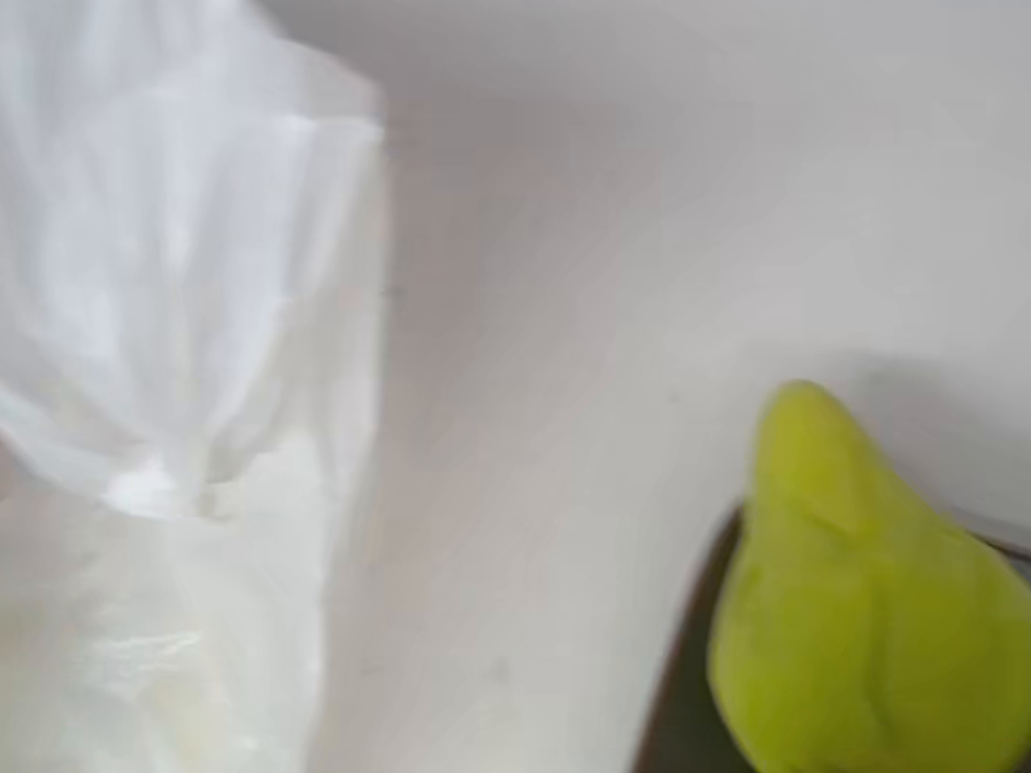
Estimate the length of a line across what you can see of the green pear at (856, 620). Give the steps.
Actual size ≈ 5.9 cm
Opposite edges: (738, 746), (952, 520)
Size in pixels = √((952 - 738)² + (746 - 520)²) = 311 px
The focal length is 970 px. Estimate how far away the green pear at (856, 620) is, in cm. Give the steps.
Distance from the camera = focal length · actual size / size in pixels = 970 · 5.9 / 311 = 18.4 cm
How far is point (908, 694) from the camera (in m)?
0.176
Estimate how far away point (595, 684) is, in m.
0.263
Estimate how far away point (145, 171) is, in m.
0.173
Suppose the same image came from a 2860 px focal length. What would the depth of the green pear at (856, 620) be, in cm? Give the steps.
Distance from the camera = focal length · actual size / size in pixels = 2860 · 5.9 / 311 = 54.3 cm
